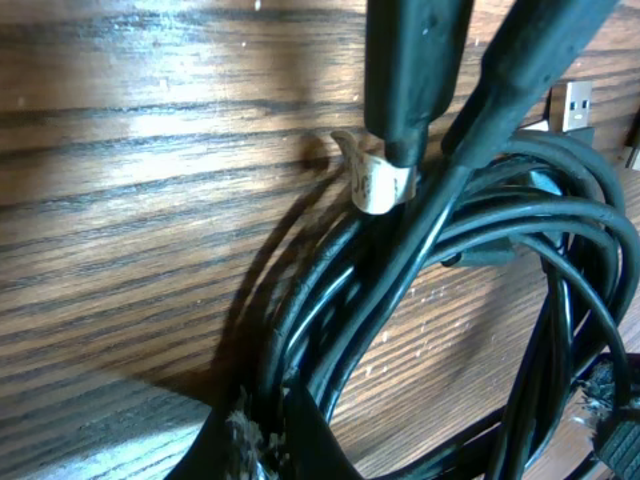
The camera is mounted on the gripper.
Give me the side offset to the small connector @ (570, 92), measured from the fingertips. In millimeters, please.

right by 84 millimeters

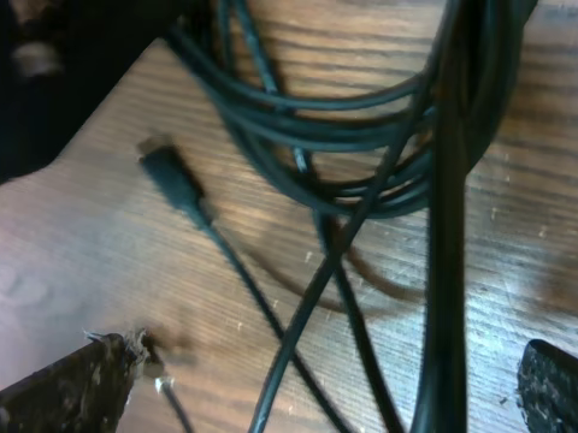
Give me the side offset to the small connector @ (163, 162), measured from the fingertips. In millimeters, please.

left by 66 millimeters

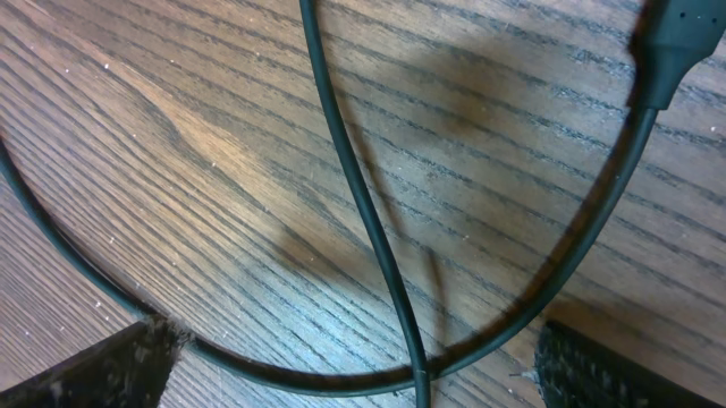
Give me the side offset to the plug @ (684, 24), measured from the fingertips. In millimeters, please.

right by 65 millimeters

